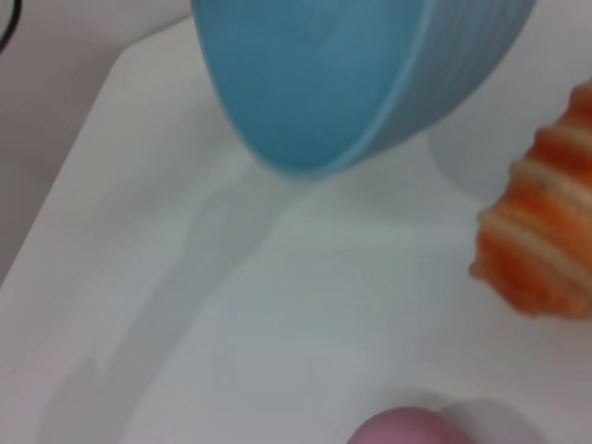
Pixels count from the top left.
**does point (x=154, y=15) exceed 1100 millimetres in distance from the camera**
nope

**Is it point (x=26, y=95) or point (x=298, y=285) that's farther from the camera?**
point (x=26, y=95)

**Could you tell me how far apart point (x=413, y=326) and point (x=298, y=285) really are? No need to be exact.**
81 millimetres

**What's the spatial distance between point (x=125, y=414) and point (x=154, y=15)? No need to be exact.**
438 millimetres

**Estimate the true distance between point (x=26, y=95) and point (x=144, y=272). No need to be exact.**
497 millimetres

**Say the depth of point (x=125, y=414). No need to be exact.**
376 millimetres

